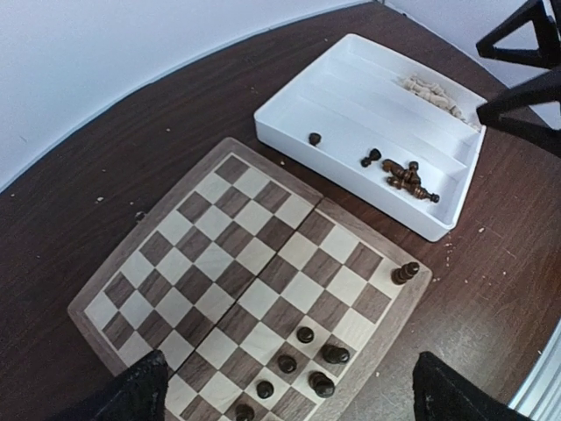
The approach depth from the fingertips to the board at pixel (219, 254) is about 184 mm.
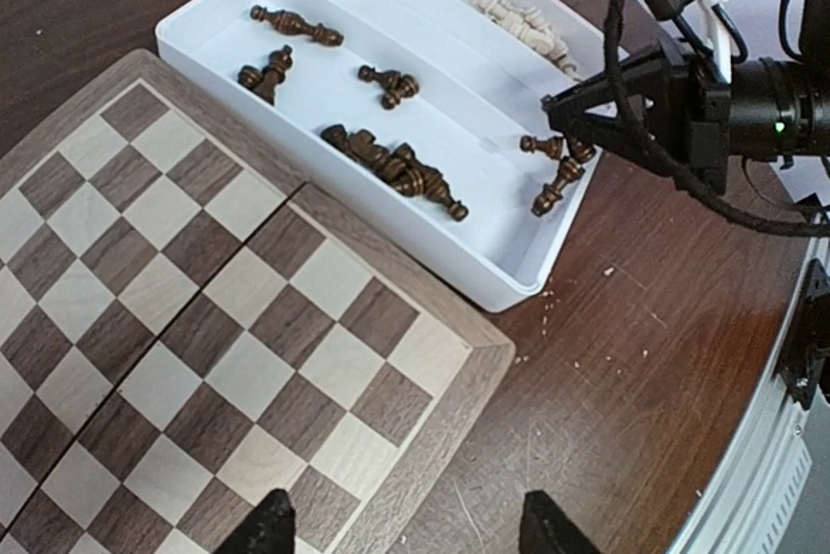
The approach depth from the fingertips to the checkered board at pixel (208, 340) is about 107 mm.
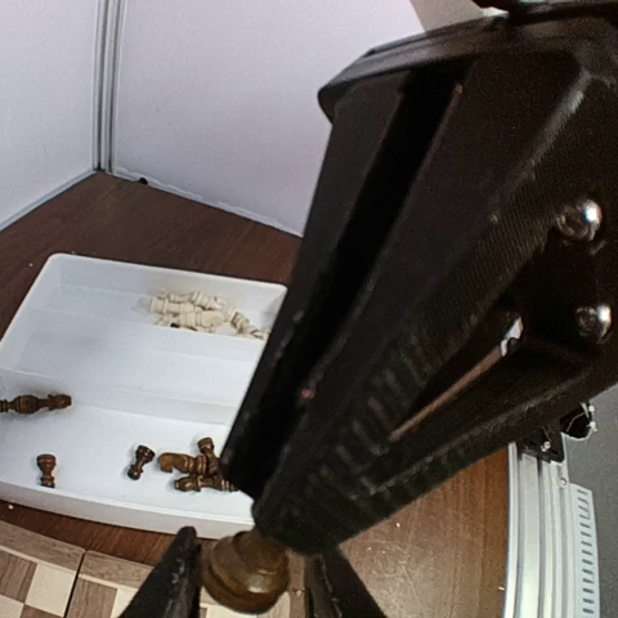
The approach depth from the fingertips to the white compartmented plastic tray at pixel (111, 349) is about 298 mm.
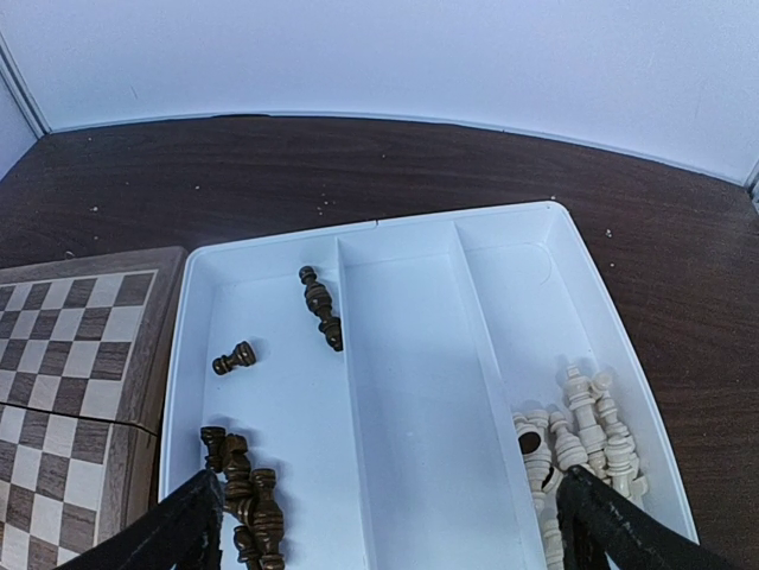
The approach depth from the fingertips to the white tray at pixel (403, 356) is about 146 mm.
